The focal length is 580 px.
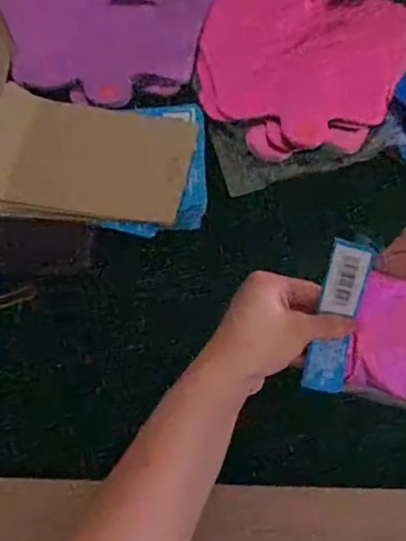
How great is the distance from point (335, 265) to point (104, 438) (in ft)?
0.800

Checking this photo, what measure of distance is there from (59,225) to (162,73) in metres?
0.208

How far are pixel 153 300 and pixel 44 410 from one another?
0.420ft

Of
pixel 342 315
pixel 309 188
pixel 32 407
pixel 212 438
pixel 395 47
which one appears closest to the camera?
pixel 212 438

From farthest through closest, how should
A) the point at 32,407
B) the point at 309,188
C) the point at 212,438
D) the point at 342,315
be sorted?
the point at 309,188 > the point at 32,407 > the point at 342,315 > the point at 212,438

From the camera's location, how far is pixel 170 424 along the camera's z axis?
0.359 meters

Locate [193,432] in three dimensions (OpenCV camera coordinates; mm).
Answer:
(-6, 101, 356)

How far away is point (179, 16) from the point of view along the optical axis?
648 millimetres

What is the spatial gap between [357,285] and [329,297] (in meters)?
0.022

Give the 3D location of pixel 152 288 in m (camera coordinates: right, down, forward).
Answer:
(-0.043, 0.016, 0.516)

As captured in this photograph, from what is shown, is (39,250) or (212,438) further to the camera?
(39,250)

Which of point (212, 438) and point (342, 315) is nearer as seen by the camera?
point (212, 438)

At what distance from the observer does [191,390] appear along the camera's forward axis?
0.362 metres

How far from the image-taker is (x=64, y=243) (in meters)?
0.511

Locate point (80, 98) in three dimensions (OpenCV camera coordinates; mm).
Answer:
(-115, -164, 583)

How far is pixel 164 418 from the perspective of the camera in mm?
359

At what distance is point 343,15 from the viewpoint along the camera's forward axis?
62.5 cm

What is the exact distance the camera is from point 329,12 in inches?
24.64

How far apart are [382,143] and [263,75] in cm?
13.7

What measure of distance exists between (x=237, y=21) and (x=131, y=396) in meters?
0.404

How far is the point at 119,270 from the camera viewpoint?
0.514 meters

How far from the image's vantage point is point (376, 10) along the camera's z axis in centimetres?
63.2

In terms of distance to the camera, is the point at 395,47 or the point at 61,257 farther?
the point at 395,47
